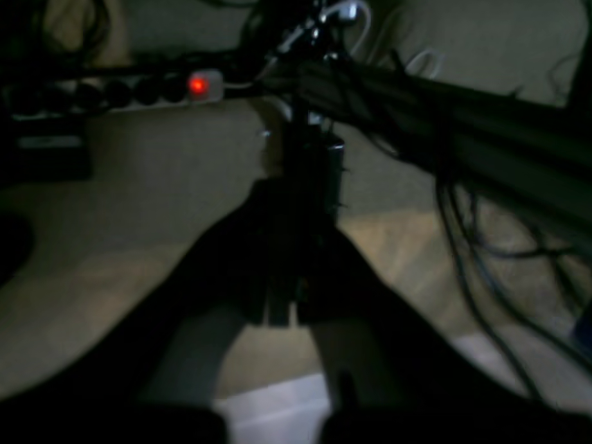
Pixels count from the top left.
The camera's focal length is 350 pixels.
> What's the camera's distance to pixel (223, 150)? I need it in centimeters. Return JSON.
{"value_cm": 47.5}
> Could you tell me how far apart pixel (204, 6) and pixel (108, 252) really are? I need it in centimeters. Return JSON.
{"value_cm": 35.2}
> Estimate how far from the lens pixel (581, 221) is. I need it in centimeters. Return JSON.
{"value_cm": 15.7}
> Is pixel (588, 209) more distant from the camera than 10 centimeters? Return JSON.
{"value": true}
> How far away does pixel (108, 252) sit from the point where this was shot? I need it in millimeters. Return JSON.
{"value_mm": 493}
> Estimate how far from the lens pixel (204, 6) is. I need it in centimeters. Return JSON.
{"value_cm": 38.5}
